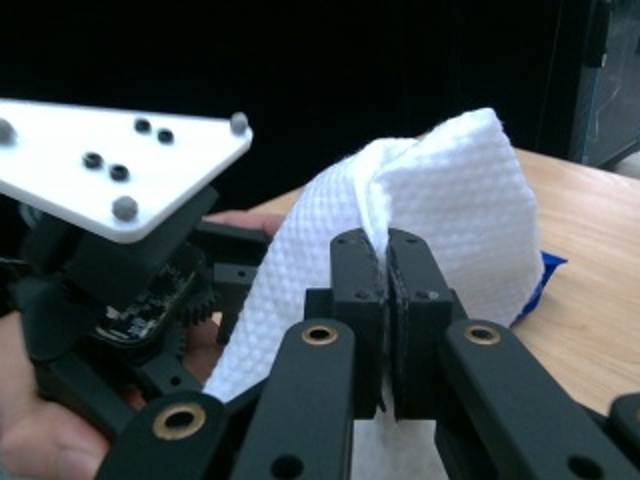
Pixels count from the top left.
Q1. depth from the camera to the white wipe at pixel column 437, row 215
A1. 112 mm

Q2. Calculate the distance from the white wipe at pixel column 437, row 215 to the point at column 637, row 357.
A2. 263 mm

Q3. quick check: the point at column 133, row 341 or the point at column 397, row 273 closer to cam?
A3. The point at column 397, row 273

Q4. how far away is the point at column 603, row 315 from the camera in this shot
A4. 316 mm

